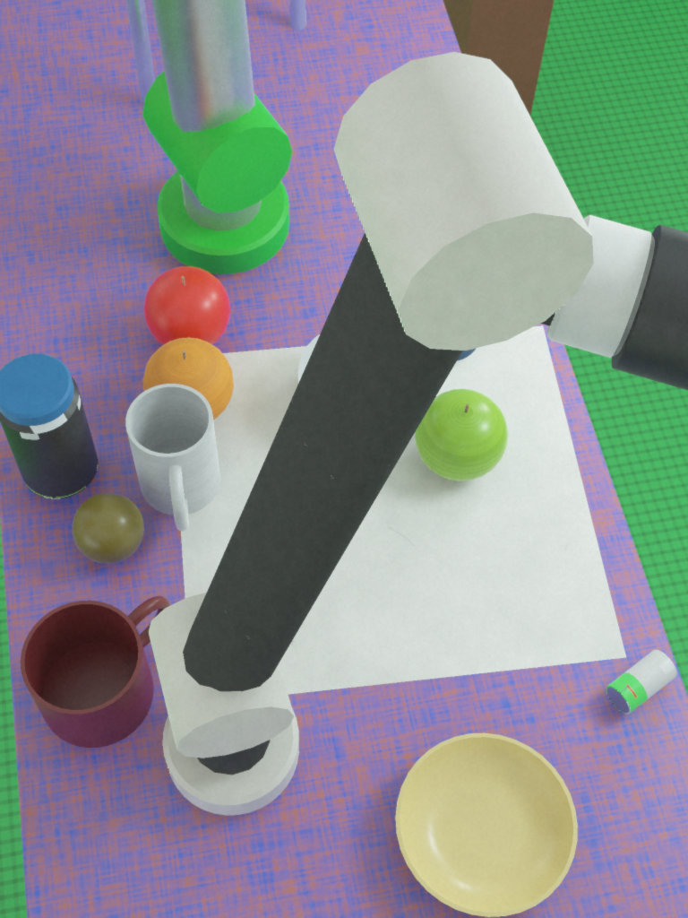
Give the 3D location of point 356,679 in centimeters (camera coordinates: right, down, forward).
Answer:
(0.9, 17.1, 97.4)

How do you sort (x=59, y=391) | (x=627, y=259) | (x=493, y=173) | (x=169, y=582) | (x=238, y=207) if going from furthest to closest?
(x=238, y=207) → (x=169, y=582) → (x=59, y=391) → (x=627, y=259) → (x=493, y=173)

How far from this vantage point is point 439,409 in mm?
1024

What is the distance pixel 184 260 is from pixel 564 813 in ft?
1.966

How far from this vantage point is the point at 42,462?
0.990 meters

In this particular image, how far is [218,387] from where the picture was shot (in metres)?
1.043

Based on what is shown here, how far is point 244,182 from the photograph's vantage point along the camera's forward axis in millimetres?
1089

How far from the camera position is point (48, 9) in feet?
4.444

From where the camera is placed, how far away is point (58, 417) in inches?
37.66

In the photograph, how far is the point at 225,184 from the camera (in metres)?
1.077

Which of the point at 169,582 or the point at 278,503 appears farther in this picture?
the point at 169,582

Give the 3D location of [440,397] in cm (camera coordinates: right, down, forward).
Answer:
(8.0, -5.1, 103.5)

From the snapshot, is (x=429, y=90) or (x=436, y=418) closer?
(x=429, y=90)

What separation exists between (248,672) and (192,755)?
0.305ft

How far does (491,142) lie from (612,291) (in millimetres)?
240

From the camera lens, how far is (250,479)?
1062mm

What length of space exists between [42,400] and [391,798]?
39.5 cm
